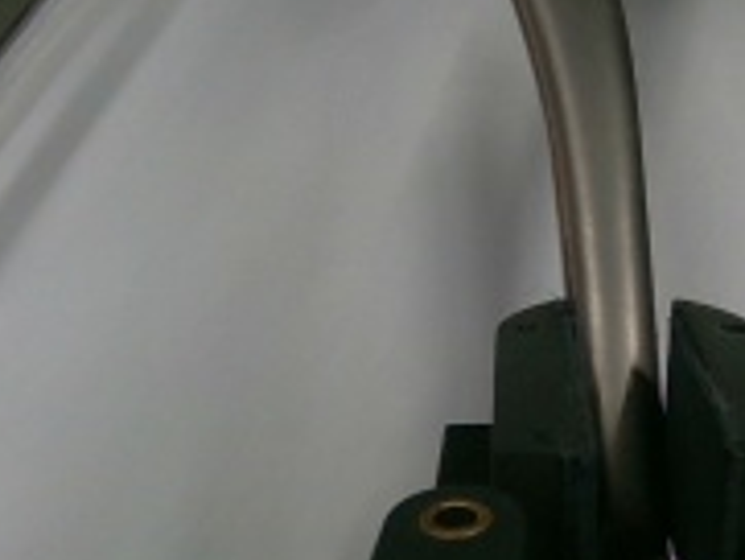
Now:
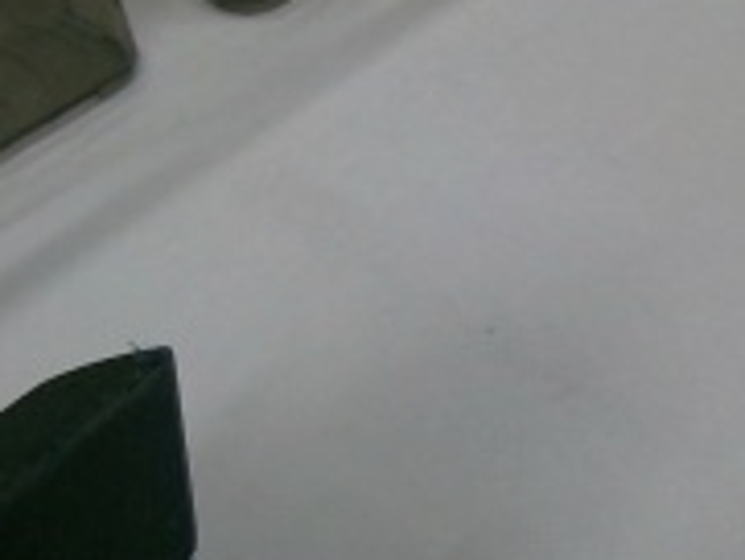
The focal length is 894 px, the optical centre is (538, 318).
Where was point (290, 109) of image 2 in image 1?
out of view
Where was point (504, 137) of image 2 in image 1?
out of view
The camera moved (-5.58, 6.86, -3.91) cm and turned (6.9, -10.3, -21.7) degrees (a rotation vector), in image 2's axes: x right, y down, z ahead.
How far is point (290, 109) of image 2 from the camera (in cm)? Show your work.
Match in image 1: out of view, so can't triangulate
Estimated depth: about 18.9 cm
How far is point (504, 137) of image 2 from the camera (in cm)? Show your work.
Match in image 1: out of view, so can't triangulate
Estimated depth: about 18.9 cm
